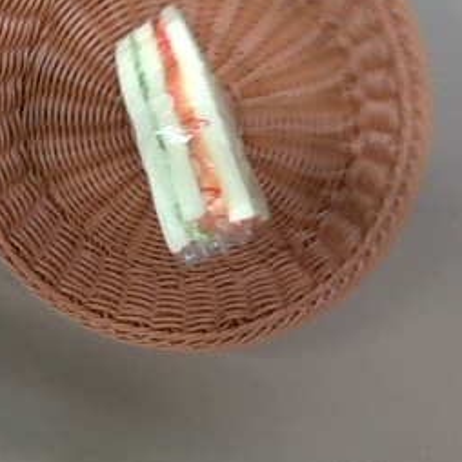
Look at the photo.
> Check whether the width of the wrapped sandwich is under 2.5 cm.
no
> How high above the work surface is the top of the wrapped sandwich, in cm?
12.9
